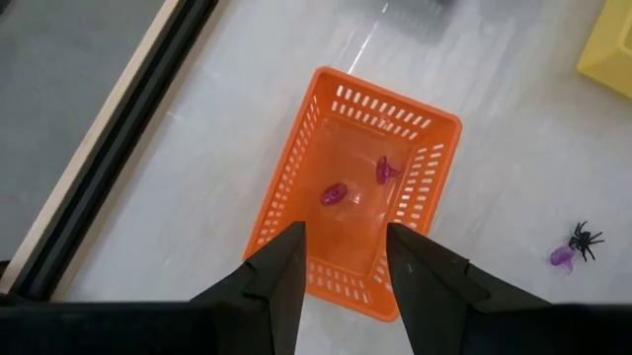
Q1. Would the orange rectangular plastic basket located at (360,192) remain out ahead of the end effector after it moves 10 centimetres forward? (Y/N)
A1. Y.

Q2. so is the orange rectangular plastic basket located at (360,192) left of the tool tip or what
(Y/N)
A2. N.

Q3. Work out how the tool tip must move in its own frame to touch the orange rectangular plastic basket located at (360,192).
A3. 2.5 centimetres right, 4.8 centimetres down and 16.0 centimetres forward.

